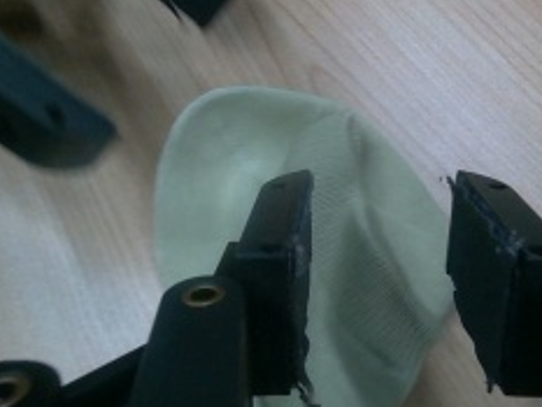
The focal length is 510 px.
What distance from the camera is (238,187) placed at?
13.8cm

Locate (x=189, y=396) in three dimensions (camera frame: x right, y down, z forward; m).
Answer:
(-0.008, 0.020, 0.054)

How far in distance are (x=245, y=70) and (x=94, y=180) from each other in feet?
0.193

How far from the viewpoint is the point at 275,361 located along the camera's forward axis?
0.076 m

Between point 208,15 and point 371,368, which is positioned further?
point 208,15

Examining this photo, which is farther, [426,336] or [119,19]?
[119,19]

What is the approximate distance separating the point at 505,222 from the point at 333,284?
0.045 m

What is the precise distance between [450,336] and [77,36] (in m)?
0.157

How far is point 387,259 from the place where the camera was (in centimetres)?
11.2

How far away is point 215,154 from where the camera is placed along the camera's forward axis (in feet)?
0.453

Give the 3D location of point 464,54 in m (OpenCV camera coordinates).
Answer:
(0.064, -0.049, 0.159)

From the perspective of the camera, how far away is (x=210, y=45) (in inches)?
6.90

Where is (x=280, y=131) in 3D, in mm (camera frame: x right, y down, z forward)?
(3, -19, 136)

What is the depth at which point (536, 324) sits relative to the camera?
2.79 inches

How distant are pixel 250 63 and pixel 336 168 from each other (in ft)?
0.221

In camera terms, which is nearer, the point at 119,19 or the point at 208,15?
the point at 208,15

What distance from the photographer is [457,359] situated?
0.119m

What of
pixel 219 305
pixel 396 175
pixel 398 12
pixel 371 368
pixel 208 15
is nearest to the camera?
pixel 219 305

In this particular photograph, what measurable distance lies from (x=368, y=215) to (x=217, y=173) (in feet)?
0.145

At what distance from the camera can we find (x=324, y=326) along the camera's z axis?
11.0 cm

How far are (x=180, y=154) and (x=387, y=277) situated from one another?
2.46 inches

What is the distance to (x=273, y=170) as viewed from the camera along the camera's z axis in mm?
138

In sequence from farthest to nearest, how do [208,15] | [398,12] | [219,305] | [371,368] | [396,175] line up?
[398,12] > [208,15] > [396,175] > [371,368] > [219,305]
